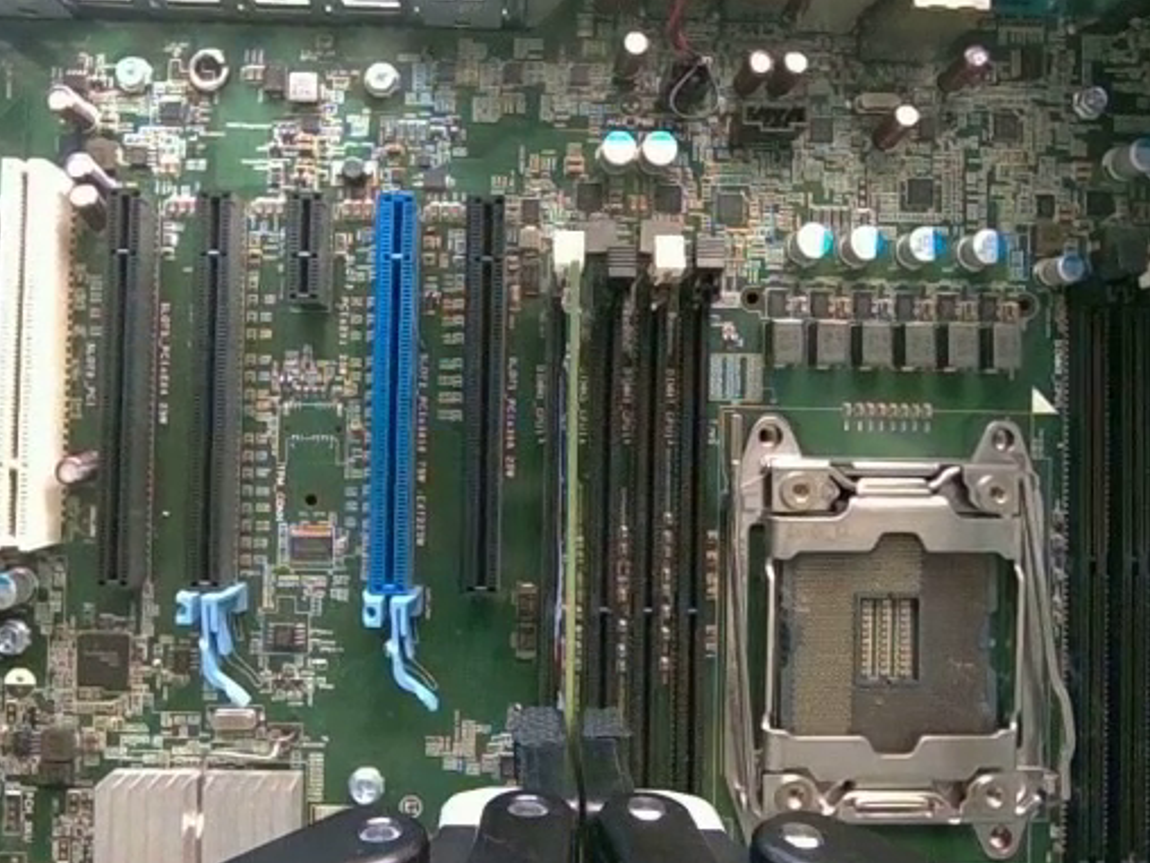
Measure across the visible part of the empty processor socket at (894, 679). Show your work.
Physical span ≈ 8.4 cm
Endpoints: (890, 460), (897, 820)
Span in the image = √((897 − 890)² + (820 − 460)²) = 360 px
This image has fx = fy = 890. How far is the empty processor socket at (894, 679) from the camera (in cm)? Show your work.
Depth = focal length × physical span / span in the image = 890 × 8.4 / 360 = 20.8 cm
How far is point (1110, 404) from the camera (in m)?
0.21
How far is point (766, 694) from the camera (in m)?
0.21
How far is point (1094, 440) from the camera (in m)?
0.21
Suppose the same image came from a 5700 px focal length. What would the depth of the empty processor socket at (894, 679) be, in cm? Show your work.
Depth = focal length × physical span / span in the image = 5700 × 8.4 / 360 = 133.0 cm
